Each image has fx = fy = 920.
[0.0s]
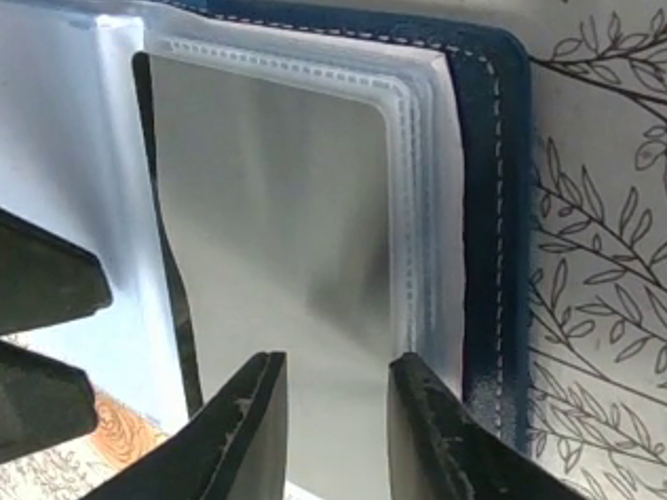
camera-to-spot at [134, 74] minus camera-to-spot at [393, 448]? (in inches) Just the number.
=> 0.9
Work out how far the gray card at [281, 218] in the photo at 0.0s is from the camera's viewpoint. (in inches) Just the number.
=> 6.0
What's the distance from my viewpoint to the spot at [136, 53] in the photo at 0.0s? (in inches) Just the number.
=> 6.4
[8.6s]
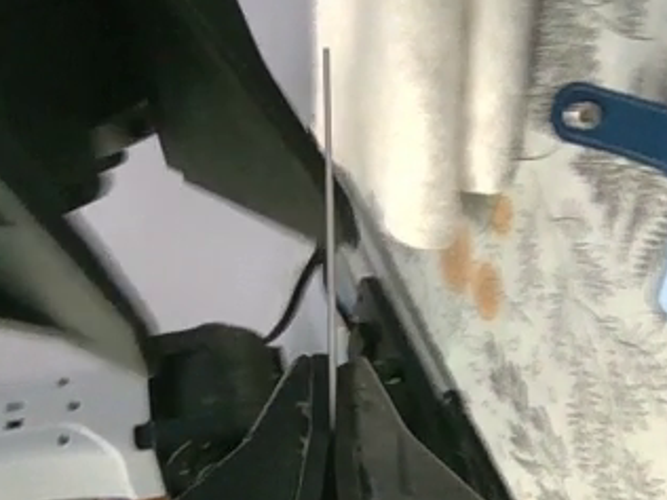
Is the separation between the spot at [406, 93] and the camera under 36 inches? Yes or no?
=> yes
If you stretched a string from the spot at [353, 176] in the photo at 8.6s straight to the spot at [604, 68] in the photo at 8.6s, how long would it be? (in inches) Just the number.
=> 6.2
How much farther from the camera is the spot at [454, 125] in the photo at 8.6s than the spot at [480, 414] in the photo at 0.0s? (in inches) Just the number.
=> 10.3
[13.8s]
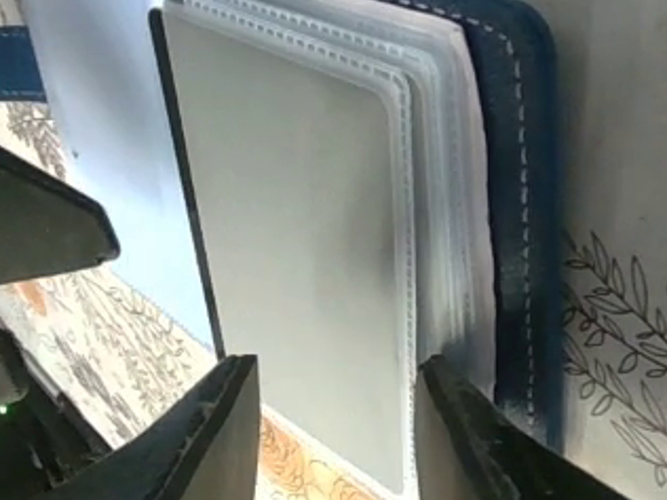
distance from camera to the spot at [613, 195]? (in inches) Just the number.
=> 4.5
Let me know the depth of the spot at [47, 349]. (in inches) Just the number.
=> 15.6
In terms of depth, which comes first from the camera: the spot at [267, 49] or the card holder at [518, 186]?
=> card holder at [518, 186]
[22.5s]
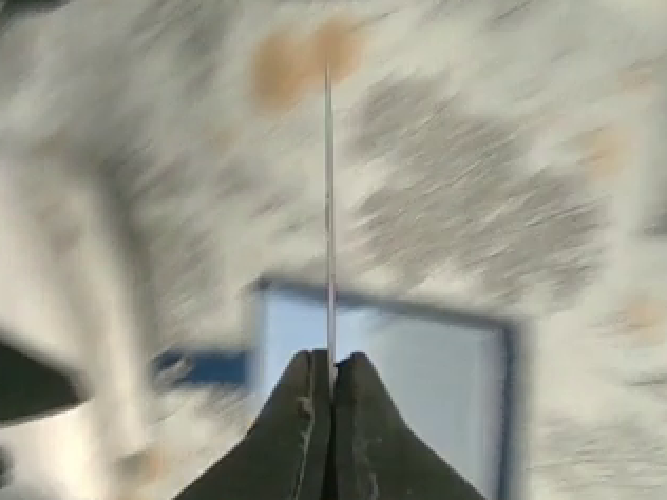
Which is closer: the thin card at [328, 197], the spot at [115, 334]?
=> thin card at [328, 197]
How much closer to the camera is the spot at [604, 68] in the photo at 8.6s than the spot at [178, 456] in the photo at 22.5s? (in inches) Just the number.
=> 6.9
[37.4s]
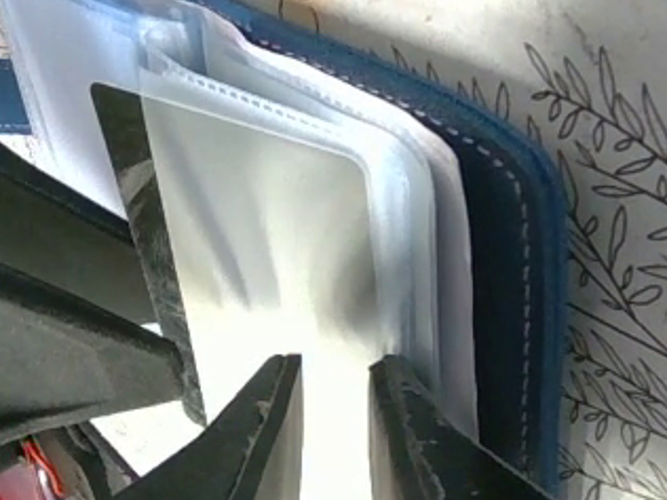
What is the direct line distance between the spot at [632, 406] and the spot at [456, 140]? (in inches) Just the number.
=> 1.6
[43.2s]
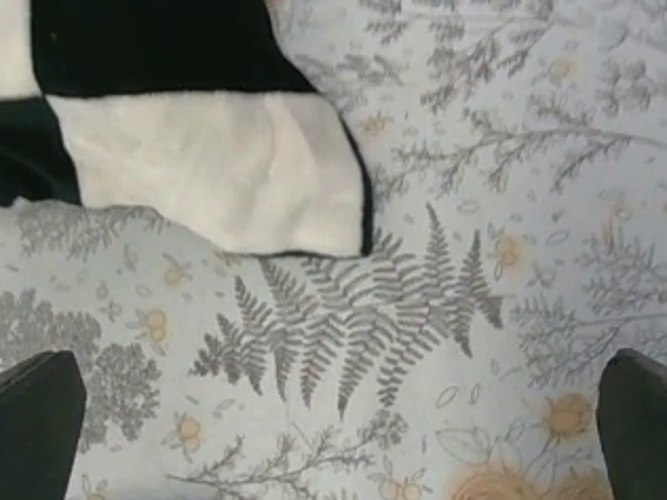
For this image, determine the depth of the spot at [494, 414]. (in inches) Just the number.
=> 16.2
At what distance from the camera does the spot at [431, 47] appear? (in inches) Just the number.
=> 18.5
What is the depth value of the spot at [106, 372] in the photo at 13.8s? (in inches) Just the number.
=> 13.3
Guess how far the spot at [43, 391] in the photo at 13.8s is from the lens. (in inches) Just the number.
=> 17.4
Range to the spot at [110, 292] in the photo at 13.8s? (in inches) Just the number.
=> 11.5
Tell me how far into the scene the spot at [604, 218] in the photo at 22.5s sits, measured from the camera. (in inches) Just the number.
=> 12.2
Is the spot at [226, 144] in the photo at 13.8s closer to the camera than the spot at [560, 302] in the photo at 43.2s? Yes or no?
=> yes
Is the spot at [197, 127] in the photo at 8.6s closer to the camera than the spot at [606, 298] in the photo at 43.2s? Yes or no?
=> yes
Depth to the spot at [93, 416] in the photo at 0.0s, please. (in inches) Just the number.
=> 6.3
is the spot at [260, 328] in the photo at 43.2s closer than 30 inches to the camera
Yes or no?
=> yes
